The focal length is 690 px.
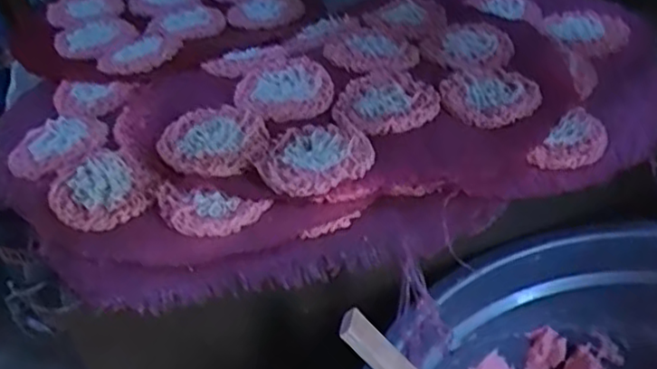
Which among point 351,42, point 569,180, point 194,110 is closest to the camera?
point 569,180

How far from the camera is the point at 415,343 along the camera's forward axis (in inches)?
18.60

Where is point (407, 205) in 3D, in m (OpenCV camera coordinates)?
(0.053, 0.014, 0.466)

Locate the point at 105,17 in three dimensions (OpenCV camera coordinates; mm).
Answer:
(-223, -167, 691)

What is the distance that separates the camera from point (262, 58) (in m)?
0.59

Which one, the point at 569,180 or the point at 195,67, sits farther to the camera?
the point at 195,67

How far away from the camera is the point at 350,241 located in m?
0.45

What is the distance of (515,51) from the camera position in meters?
0.58

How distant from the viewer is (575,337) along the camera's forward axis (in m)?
0.56

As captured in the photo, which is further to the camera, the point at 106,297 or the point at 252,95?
the point at 252,95

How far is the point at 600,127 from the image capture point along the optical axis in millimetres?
503

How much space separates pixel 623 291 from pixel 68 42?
55.0 centimetres

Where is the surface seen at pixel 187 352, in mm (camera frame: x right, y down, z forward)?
(-94, 112, 464)

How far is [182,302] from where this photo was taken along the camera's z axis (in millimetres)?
423

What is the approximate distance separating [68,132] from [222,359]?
21.7 centimetres

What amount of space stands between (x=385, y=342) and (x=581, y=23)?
363 millimetres

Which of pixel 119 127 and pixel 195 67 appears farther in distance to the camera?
pixel 195 67

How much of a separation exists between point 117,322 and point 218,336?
0.231 feet

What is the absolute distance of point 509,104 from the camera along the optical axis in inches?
20.63

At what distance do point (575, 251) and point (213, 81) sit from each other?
31.5 centimetres

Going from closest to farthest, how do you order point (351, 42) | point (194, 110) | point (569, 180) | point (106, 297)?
point (106, 297), point (569, 180), point (194, 110), point (351, 42)

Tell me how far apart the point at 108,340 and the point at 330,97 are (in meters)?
0.24

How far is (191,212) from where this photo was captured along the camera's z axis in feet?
1.49
